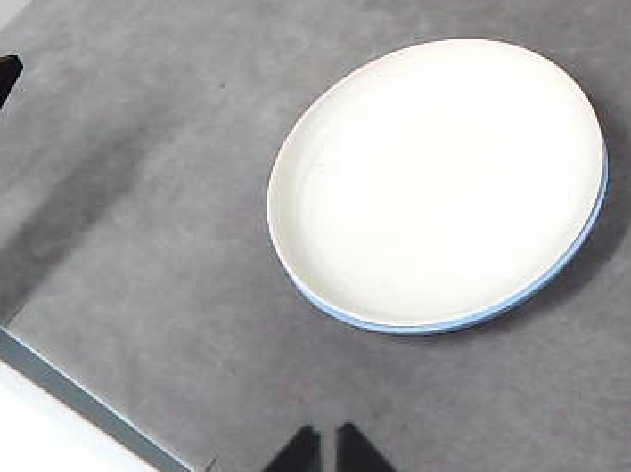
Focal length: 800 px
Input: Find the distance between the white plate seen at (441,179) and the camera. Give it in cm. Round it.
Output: 49 cm
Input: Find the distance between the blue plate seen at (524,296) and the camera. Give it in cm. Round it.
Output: 41 cm
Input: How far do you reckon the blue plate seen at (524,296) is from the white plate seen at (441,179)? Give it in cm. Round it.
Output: 11 cm
